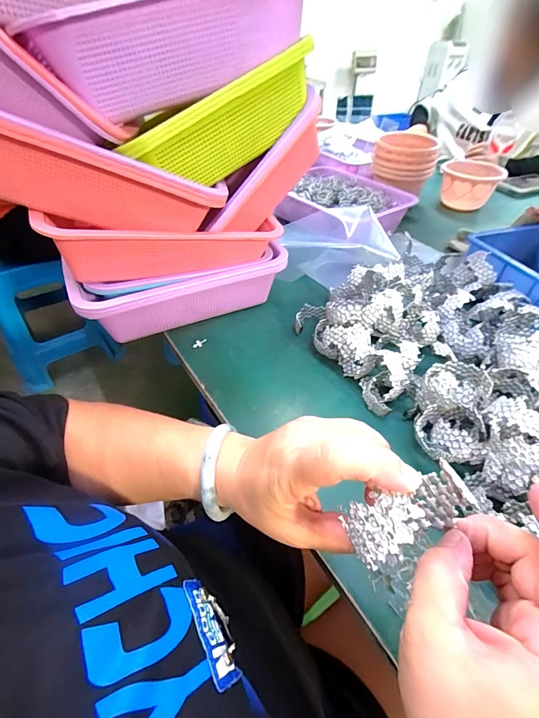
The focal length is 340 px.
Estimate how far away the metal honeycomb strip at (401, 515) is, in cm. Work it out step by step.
Opposite edges: (354, 550), (473, 494)
Actual size ≈ 6.8 cm
Apparent size = √((473 - 354)² + (550 - 494)²) = 132 px
Distance = focal length × actual size / apparent size = 340 × 6.8 / 132 = 17.5 cm
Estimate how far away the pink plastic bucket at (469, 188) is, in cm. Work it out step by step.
Opposite edges: (441, 178), (506, 178)
Actual size ≈ 16.9 cm
Apparent size = 506 - 441 = 65 px
Distance = focal length × actual size / apparent size = 340 × 16.9 / 65 = 88.4 cm
